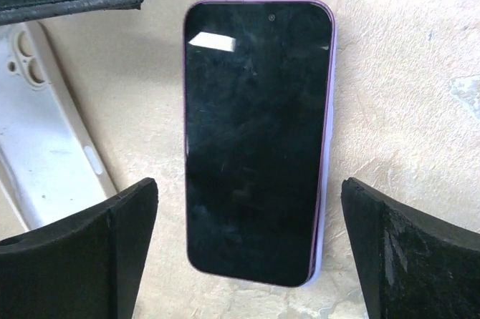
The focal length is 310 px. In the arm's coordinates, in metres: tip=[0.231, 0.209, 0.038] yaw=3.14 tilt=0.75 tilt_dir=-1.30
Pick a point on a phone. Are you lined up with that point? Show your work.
Phone: pixel (261, 41)
Where the gripper would land, going straight down: (253, 180)
Gap right in the picture: about 0.005 m
Gap up in the picture: about 0.066 m
Picture right, in the arm's axes = (cos(yaw), sin(yaw)) = (cos(3.14), sin(3.14)) = (-1.000, 0.002)
Picture up, in the arm's axes = (-sin(yaw), cos(yaw)) = (-0.002, -1.000)
Move = gap right * picture right + gap up * picture up = 0.005 * (-1.000, 0.002) + 0.066 * (-0.002, -1.000) = (-0.005, -0.066) m
Target = tip + move = (0.231, 0.209) + (-0.005, -0.066) = (0.226, 0.143) m
Distance to move = sqrt((-0.005)^2 + (-0.066)^2) = 0.066 m
Lined up (within 0.02 m)? 0.066 >= 0.02, so no
